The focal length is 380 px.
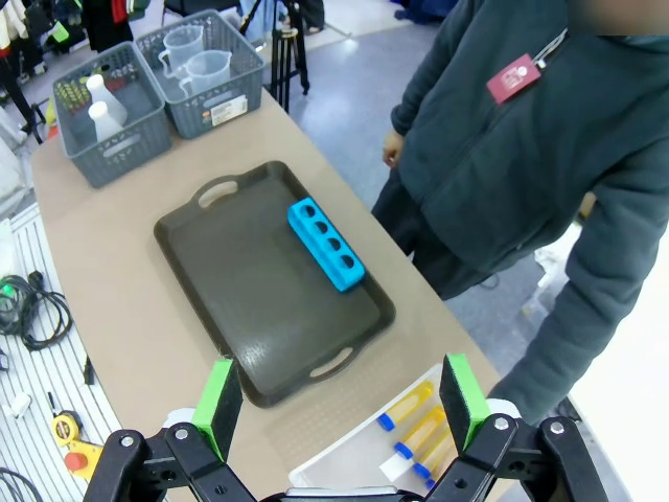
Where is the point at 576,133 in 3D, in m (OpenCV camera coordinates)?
(0.300, -0.156, 0.387)

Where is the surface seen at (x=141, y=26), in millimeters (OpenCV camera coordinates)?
(-1370, -1646, 2082)

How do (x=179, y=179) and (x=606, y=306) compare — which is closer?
(x=606, y=306)

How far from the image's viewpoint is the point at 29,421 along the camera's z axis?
1.954 feet

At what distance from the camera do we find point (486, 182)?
21.61 inches

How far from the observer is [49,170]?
0.694 metres

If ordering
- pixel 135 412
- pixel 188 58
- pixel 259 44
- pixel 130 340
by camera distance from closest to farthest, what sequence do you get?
pixel 135 412, pixel 130 340, pixel 188 58, pixel 259 44

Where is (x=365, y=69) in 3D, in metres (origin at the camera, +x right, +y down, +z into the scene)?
(0.194, -1.222, 2.237)

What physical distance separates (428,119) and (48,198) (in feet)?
2.652

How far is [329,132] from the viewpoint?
1.982 meters

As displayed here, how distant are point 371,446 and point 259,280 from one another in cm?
34.0

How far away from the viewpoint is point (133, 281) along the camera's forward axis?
0.628 m

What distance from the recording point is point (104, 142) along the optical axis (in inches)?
23.54

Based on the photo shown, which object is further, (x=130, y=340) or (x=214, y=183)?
(x=214, y=183)

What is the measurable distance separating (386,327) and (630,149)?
1.503 feet

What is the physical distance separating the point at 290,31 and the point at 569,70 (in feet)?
4.161

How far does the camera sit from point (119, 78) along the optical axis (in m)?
0.778

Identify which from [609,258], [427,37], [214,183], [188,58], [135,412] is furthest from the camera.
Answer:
[427,37]

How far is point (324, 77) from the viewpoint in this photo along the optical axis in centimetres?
215.5

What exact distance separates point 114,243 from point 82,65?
461mm

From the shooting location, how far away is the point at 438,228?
0.698 metres

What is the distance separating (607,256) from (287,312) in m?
0.494

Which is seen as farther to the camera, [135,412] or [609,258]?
[135,412]
